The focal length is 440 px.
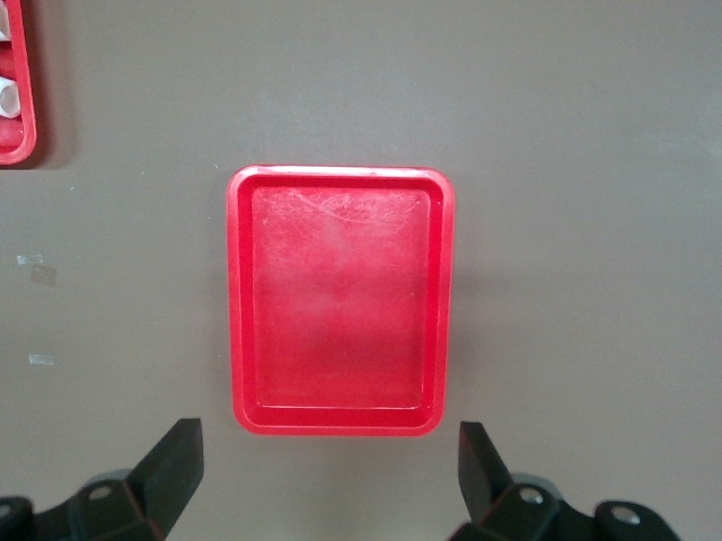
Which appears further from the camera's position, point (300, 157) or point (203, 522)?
point (203, 522)

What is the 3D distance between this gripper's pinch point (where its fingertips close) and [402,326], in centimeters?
39.9

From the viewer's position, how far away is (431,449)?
0.584 meters

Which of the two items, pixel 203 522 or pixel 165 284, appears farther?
pixel 203 522

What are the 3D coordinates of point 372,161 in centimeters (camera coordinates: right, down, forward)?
(1.1, -13.3, 52.5)

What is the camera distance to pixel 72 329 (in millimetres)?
556

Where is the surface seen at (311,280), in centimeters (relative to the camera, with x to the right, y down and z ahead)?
(-6.5, 1.0, 54.7)

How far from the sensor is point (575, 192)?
0.533m

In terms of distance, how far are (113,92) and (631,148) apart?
62.3 cm

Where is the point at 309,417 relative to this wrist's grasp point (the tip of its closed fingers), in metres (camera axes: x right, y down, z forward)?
(-0.059, 0.127, 0.396)

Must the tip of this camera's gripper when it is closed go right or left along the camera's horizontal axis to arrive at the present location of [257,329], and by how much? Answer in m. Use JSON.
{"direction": "left", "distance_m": 0.124}

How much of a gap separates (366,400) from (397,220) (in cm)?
23.9

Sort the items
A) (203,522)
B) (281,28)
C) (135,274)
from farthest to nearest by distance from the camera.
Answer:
(203,522), (135,274), (281,28)

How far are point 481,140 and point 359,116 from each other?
0.149 metres

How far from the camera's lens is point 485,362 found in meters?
0.566

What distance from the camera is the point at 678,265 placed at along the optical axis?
54.8 cm

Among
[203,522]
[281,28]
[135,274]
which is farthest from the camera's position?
[203,522]

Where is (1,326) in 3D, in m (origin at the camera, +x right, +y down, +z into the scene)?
(-0.464, 0.069, 0.554)

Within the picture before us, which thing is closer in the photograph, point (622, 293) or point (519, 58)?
point (519, 58)

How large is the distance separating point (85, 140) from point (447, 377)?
1.755ft

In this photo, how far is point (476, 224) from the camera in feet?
1.765

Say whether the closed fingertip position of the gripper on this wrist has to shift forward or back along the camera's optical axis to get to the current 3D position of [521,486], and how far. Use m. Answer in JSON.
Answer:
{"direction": "back", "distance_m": 0.057}

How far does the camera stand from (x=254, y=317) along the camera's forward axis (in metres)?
0.553

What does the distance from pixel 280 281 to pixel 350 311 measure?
9.6 cm

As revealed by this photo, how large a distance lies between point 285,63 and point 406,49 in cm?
14.2

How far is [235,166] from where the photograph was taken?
0.525 meters

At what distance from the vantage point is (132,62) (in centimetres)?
50.5
